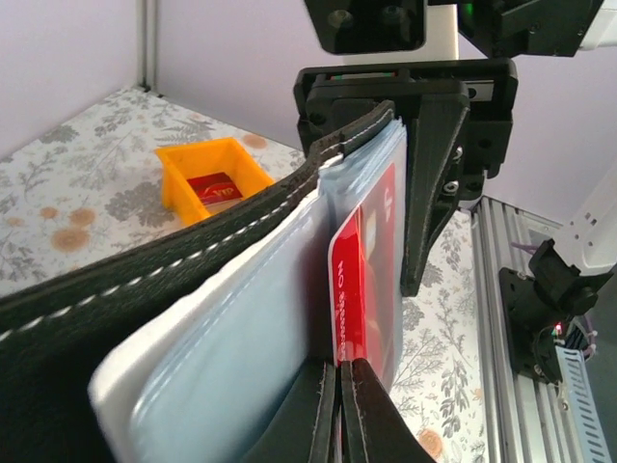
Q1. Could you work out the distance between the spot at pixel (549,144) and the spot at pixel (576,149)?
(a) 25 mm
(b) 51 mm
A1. (b) 51 mm

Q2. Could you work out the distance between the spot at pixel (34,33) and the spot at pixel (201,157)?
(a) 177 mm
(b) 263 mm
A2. (b) 263 mm

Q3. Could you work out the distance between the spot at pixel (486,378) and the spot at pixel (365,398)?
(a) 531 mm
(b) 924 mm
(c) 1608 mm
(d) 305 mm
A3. (a) 531 mm

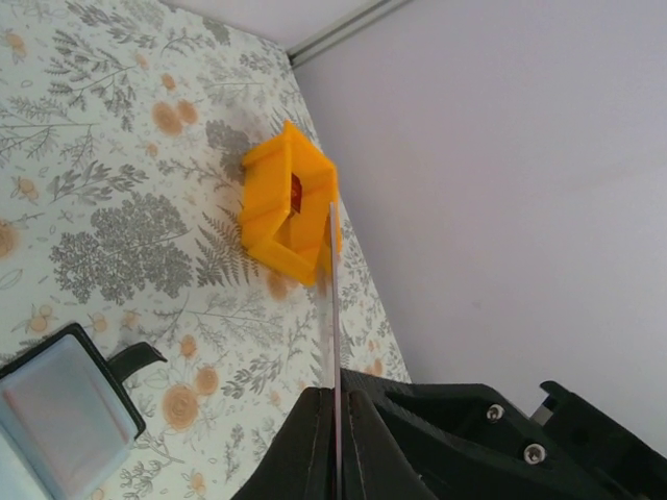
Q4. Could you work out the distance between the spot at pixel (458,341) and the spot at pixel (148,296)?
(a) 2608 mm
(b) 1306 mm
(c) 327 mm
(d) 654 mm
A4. (d) 654 mm

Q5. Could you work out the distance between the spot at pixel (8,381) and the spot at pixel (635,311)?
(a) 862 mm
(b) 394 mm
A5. (a) 862 mm

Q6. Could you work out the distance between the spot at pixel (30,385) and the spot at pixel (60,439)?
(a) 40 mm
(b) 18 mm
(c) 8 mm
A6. (a) 40 mm

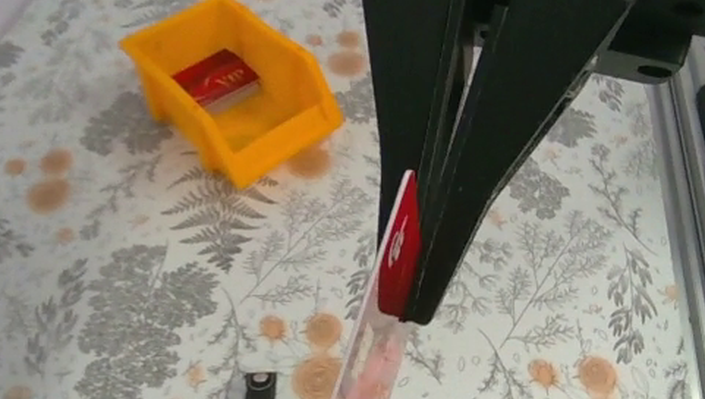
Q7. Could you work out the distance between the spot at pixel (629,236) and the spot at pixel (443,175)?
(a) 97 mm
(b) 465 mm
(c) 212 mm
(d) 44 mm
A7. (b) 465 mm

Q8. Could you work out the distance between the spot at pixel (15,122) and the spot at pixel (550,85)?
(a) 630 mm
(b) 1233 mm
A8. (a) 630 mm

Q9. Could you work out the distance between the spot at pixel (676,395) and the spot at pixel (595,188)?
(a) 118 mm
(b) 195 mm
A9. (b) 195 mm

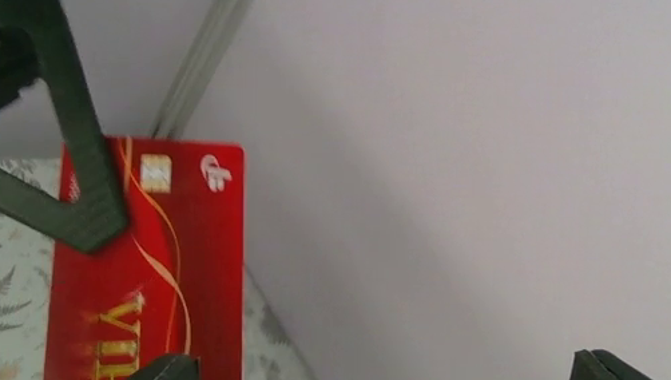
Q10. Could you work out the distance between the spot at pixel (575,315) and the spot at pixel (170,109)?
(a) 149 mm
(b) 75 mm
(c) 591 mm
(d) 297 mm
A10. (c) 591 mm

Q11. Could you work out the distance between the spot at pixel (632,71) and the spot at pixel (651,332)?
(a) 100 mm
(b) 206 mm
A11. (b) 206 mm

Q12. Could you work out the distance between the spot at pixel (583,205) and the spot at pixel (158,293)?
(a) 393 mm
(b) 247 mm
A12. (a) 393 mm

